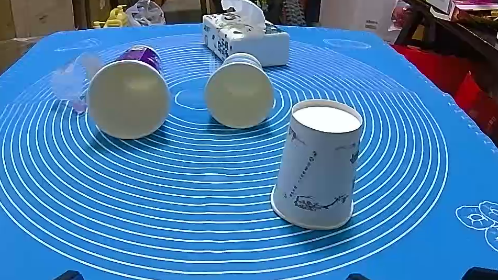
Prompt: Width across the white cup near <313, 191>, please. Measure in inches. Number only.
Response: 2.1

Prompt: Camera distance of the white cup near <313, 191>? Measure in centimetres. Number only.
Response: 26.4

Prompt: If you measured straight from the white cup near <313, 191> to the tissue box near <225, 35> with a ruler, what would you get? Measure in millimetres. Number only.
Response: 321

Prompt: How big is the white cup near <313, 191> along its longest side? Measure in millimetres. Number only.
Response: 94

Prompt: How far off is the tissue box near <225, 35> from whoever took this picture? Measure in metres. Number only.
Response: 0.505

